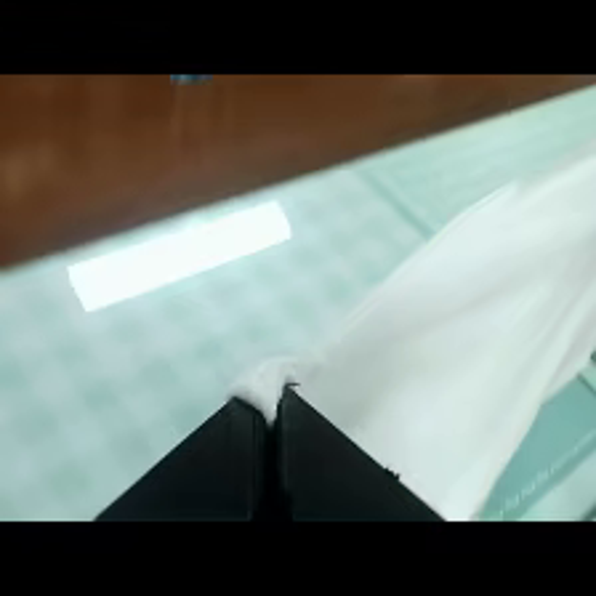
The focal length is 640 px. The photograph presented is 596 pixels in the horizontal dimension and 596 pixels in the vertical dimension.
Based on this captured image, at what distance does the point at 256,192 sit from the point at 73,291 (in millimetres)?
340

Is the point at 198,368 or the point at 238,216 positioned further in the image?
the point at 238,216

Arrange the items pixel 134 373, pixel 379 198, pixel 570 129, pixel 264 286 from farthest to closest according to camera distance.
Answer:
1. pixel 570 129
2. pixel 379 198
3. pixel 264 286
4. pixel 134 373

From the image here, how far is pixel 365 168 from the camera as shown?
112.0 cm

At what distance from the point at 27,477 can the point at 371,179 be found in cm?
73.0

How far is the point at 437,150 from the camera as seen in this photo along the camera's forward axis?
121.0 centimetres

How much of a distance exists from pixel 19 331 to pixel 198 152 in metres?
0.42

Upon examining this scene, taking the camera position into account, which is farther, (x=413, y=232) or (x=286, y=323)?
(x=413, y=232)

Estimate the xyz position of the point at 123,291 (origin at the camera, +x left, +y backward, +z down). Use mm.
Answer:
(202, -838, -22)

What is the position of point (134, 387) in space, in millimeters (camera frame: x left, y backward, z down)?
(169, -755, 93)

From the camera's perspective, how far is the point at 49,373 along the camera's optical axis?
0.74m

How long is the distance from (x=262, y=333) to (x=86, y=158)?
388 mm

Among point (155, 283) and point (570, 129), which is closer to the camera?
point (155, 283)

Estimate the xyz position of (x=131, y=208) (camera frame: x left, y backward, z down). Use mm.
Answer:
(211, -923, -144)

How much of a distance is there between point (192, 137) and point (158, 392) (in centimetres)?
47.9

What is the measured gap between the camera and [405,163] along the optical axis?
1160 mm

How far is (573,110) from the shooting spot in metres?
1.45

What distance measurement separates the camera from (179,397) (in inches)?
29.98

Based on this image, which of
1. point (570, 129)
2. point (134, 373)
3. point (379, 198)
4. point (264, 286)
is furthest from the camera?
point (570, 129)

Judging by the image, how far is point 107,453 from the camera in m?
0.70

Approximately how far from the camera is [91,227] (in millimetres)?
883

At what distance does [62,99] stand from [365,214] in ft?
1.72

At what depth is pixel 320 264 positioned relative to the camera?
953 millimetres
